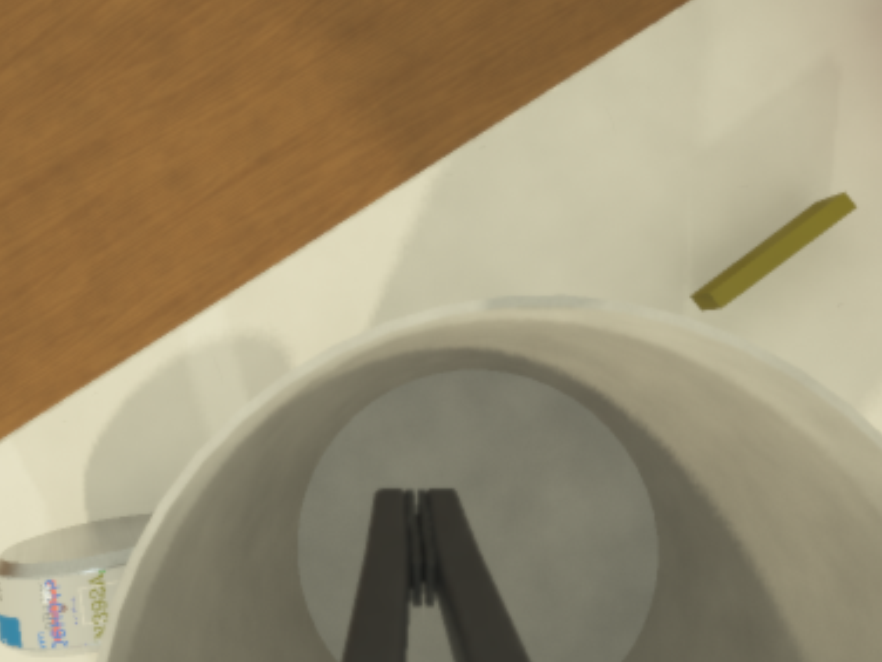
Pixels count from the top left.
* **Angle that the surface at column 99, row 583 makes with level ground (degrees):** 19 deg
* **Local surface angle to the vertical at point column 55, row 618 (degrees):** 86 deg
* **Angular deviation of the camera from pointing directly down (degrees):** 3 deg
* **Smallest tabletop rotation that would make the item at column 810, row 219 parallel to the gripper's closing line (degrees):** 36 deg
